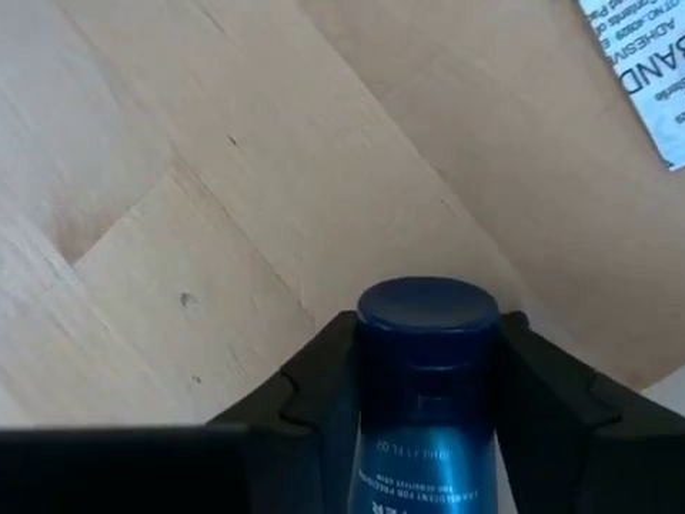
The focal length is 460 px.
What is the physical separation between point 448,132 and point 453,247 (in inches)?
1.04

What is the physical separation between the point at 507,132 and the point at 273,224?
6.0 cm

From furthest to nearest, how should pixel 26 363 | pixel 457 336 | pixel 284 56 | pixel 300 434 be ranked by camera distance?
pixel 26 363 > pixel 284 56 > pixel 457 336 > pixel 300 434

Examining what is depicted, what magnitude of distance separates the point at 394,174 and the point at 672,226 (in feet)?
0.202

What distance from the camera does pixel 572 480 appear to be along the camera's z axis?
0.206 feet

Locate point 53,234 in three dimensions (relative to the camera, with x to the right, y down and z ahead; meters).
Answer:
(-0.081, -0.006, 0.137)

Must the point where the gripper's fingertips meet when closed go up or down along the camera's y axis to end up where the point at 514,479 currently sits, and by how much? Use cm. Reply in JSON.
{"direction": "down", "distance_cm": 2.3}

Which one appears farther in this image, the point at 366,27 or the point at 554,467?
the point at 366,27

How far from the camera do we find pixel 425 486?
8.7 cm

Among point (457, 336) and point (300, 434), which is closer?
point (300, 434)

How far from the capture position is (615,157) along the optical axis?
0.094m

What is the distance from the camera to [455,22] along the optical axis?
0.099m

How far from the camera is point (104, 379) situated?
140mm

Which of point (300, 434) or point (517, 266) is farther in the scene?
point (517, 266)

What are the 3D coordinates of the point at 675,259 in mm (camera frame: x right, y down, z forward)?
(72, 0, 94)

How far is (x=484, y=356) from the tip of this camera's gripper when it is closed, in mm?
22

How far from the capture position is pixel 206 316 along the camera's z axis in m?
0.128

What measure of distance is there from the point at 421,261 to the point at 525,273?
24 mm

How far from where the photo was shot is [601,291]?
9.9 centimetres

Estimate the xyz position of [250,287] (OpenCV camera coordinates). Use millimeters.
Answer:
(-24, 8, 123)

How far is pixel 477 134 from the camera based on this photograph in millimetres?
102

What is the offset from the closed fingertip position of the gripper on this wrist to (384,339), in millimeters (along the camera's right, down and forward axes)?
(-12, -2, -20)

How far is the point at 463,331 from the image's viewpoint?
85 mm

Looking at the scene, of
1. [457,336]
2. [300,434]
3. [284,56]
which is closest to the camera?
[300,434]

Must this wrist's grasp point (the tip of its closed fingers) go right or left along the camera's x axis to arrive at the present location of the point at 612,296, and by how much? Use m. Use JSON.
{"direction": "right", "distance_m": 0.041}

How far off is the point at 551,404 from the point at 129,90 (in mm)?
122
